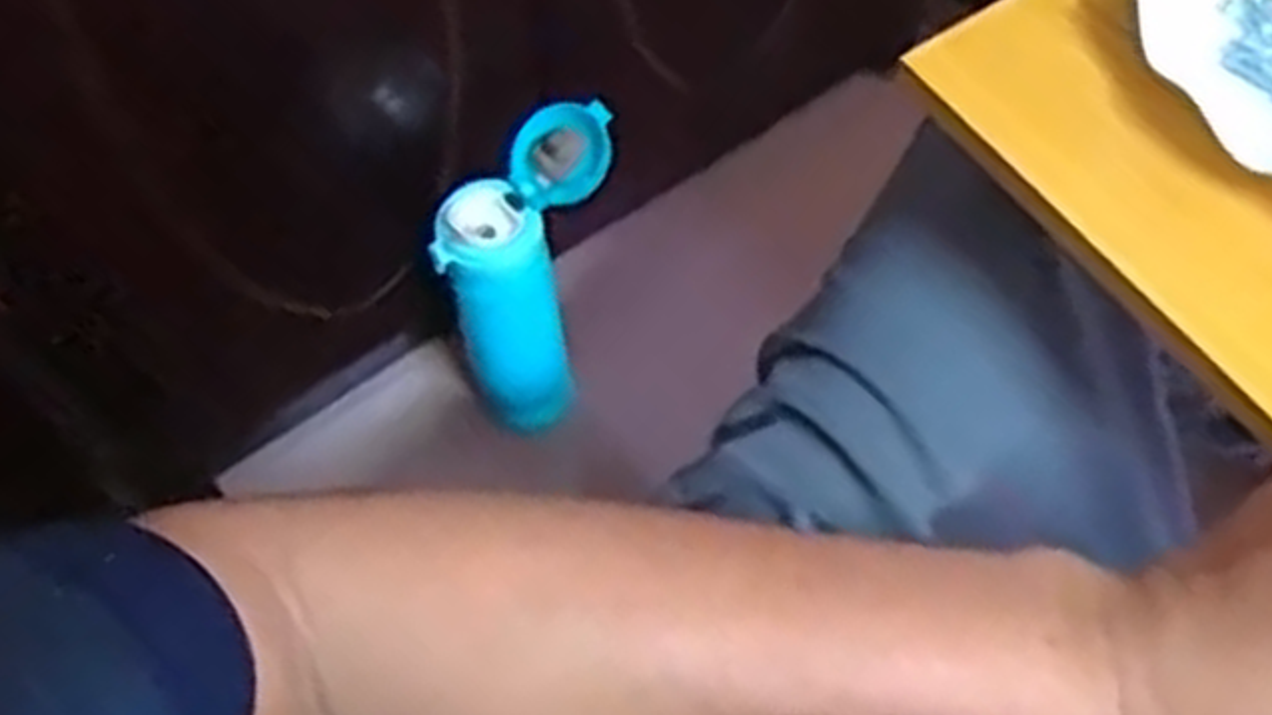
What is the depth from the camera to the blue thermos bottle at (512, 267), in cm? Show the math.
Opposite edges: (569, 101), (514, 431)
True size parallel to the image plane ≈ 21.4 cm
Apparent size = √((569 - 514)² + (431 - 101)²) = 335 px
Focal length ≈ 1520 px
Depth = focal length · true size / apparent size = 1520 · 21.4 / 335 = 97.1 cm
